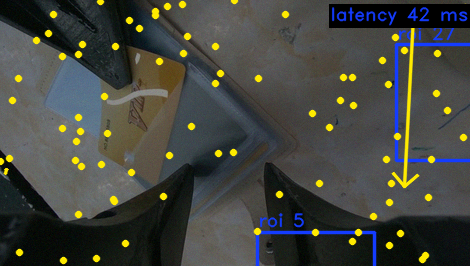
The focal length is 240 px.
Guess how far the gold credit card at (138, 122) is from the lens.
approx. 6.0 in
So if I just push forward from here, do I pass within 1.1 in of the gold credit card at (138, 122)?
no
